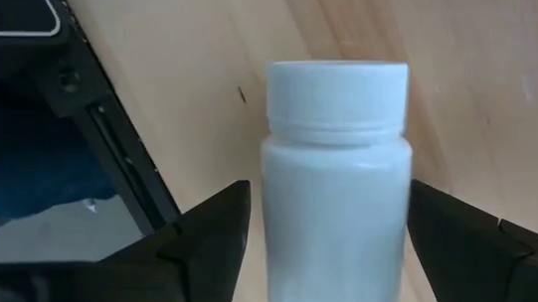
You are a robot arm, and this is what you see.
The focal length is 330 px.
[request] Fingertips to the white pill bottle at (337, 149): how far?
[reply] About 0.040 metres straight-line.
